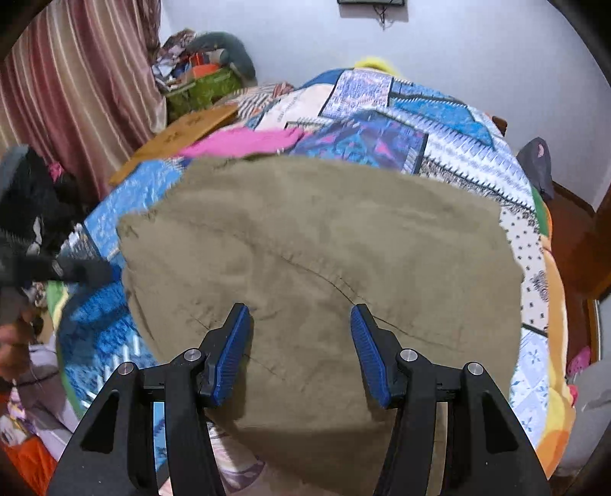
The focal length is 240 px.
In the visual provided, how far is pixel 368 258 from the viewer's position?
15.3cm

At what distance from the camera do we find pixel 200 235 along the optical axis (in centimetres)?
16.9

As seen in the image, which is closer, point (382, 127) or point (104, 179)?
point (382, 127)

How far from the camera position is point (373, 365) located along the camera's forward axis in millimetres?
78

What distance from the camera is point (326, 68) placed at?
1217 millimetres

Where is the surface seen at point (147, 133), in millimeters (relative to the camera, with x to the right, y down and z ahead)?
(-1127, -893, 1327)

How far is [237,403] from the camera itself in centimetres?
9.5

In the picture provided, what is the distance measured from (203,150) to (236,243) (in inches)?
14.45

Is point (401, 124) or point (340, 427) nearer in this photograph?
point (340, 427)

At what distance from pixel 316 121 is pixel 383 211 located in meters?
0.44

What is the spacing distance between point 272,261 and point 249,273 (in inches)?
0.66

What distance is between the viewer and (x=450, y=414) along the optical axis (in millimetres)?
55

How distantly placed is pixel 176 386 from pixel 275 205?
15.4 cm

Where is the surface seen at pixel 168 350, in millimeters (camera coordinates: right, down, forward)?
(-73, 55, 111)

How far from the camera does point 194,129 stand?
28.50 inches

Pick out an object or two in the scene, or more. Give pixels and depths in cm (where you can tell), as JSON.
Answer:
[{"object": "wooden board", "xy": [178, 134], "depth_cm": 73.0}, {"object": "bedspread", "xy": [382, 115], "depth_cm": 34.2}, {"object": "striped curtain", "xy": [77, 94]}, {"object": "cluttered green box", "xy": [202, 84], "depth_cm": 119.6}, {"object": "pants", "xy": [325, 247], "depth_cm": 15.6}]

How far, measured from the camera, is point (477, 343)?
11.5 centimetres

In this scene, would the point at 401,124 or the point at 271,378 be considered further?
the point at 401,124
